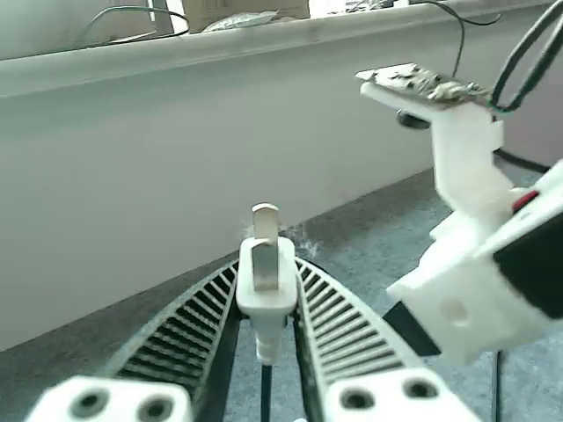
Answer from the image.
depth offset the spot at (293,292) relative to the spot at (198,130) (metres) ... -0.33
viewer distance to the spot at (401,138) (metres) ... 0.62
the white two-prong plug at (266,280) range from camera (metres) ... 0.11
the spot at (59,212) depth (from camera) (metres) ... 0.39
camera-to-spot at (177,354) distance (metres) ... 0.09
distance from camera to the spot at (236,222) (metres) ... 0.50
